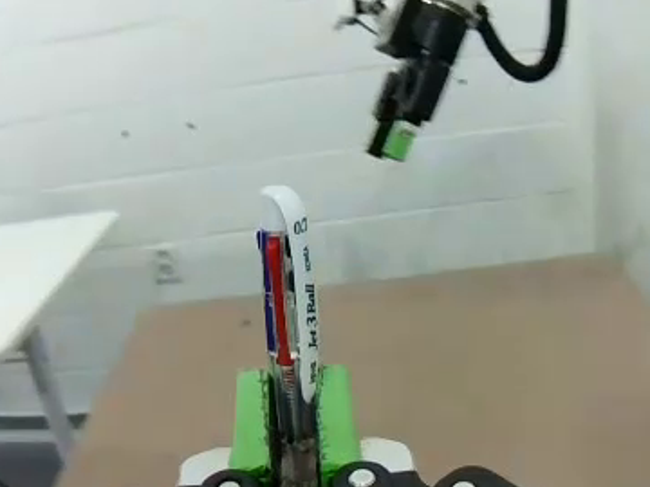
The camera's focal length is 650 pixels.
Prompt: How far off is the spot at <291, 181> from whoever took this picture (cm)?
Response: Approximately 173.9 cm

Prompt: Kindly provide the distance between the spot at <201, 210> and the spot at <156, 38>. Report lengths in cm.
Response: Approximately 47.9 cm

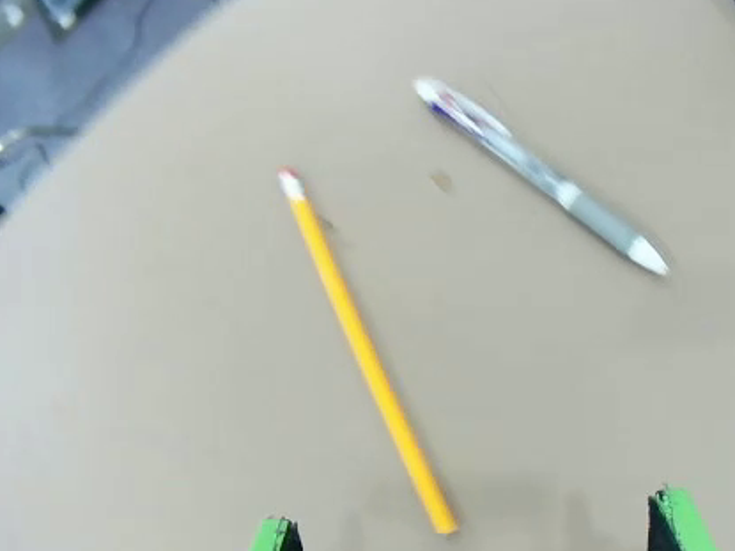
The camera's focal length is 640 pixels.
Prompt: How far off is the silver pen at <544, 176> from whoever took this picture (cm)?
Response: Approximately 27.4 cm

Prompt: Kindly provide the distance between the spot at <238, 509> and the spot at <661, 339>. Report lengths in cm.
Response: Approximately 21.0 cm

